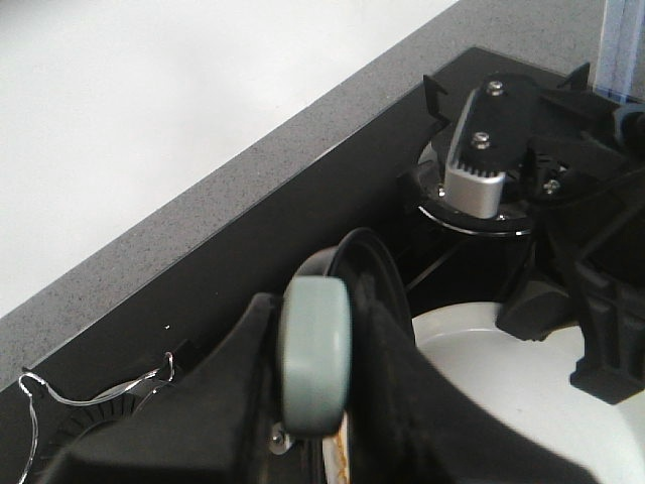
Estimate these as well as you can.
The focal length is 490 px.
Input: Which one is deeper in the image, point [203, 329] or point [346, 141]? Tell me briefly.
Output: Point [346, 141].
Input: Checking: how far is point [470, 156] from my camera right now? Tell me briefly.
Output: I'd say 0.194 m.
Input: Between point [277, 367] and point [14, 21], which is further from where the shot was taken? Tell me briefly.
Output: Point [14, 21] lies farther out.
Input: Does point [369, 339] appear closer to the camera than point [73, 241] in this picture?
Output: Yes.
